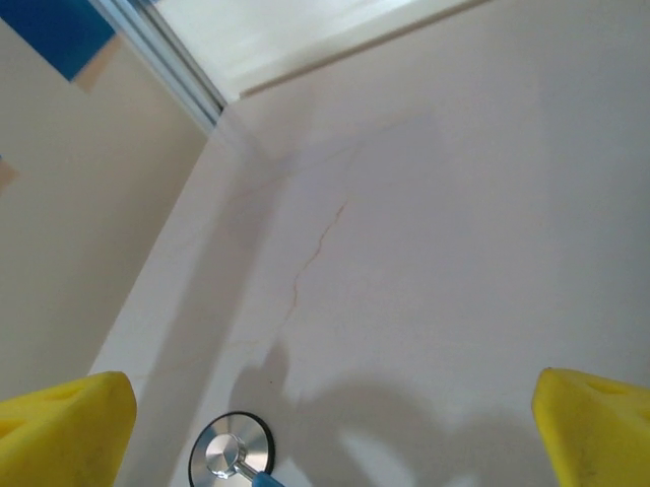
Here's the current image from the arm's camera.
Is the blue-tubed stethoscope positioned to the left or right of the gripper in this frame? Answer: Left for the blue-tubed stethoscope.
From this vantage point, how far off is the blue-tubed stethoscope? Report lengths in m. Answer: It's about 0.199 metres away.
